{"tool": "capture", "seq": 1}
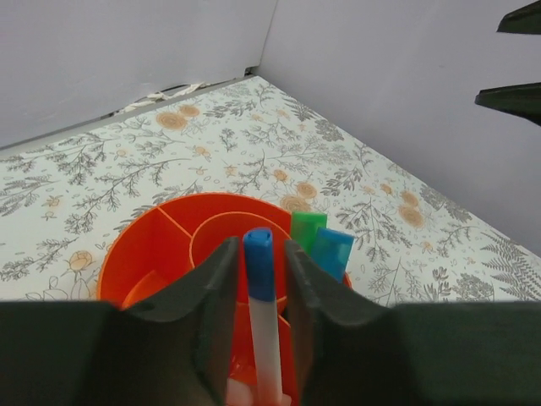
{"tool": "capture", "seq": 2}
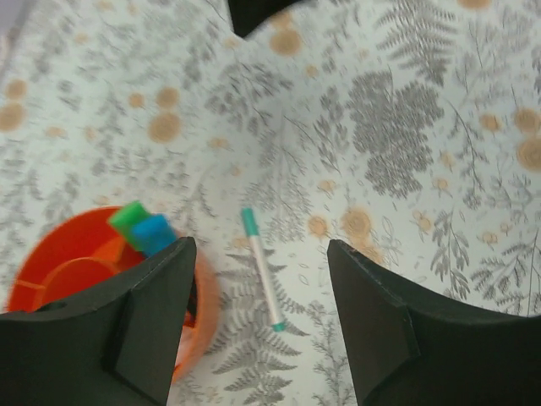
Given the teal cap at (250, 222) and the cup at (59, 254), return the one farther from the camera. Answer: the teal cap
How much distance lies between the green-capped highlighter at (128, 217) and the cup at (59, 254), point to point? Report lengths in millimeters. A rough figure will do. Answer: 83 mm
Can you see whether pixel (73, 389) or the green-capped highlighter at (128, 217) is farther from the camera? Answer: the green-capped highlighter at (128, 217)
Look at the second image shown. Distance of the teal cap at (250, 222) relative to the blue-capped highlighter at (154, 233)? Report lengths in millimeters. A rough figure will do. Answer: 124 mm
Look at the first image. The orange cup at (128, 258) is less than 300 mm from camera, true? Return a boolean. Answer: true
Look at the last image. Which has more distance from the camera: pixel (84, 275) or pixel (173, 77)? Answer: pixel (173, 77)
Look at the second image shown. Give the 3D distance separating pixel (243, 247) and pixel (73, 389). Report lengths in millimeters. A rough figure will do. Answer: 277 mm
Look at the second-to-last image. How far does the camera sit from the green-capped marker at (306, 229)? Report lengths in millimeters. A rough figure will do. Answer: 217 mm
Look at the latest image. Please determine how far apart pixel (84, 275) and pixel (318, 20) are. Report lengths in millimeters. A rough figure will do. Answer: 388 mm
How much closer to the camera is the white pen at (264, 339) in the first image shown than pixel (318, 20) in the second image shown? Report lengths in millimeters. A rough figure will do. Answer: 270 mm
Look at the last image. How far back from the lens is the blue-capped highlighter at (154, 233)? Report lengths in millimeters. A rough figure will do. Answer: 232 mm
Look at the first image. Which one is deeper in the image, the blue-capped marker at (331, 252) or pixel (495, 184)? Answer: pixel (495, 184)
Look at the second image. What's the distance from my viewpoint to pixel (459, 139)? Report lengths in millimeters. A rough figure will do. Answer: 354 mm
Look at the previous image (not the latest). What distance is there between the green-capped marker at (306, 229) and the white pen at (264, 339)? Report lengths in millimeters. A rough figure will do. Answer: 90 mm
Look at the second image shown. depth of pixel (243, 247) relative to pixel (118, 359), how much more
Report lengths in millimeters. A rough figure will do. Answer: 264 mm
